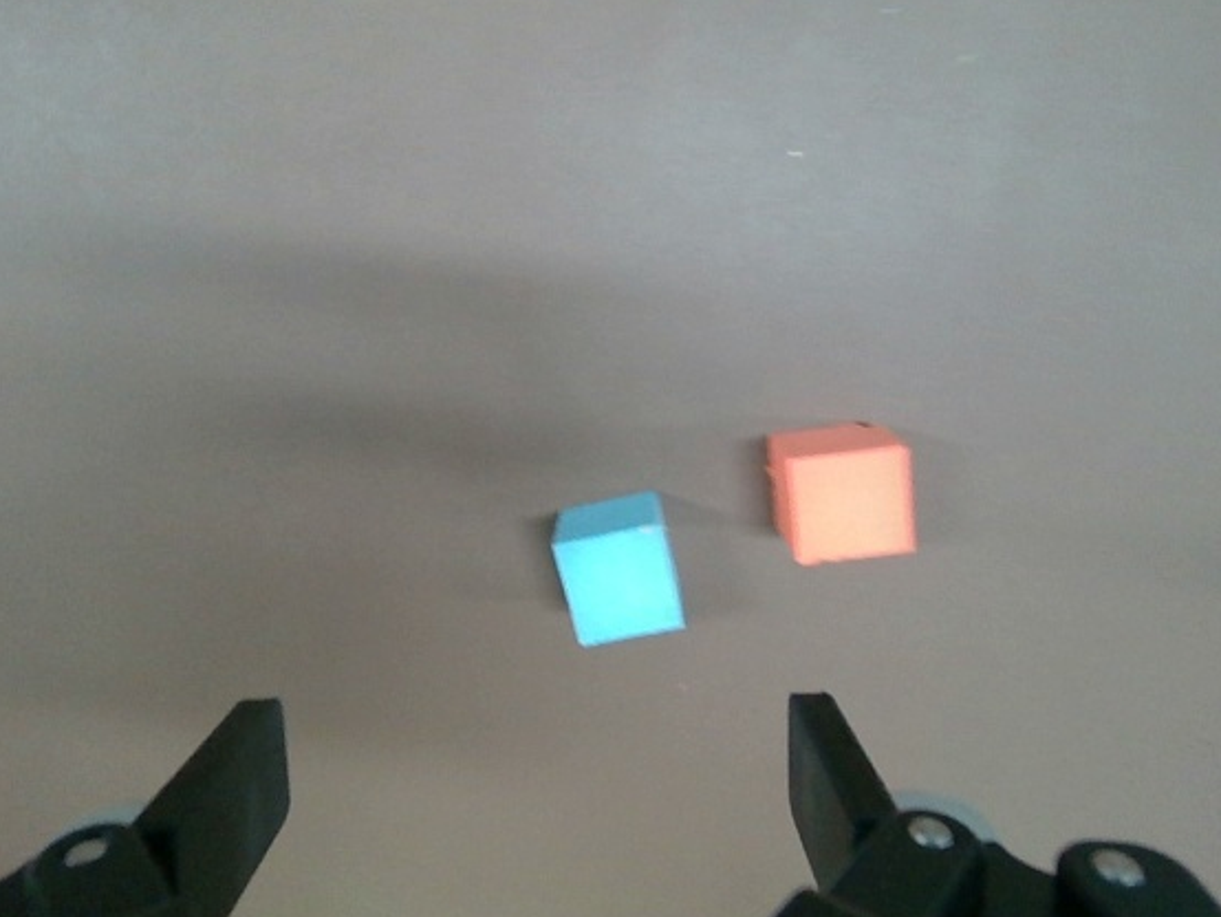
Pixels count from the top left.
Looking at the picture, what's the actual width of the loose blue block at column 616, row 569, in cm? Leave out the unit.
6.3
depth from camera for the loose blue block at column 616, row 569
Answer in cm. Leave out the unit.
46.1
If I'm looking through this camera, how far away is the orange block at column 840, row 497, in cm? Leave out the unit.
44.5
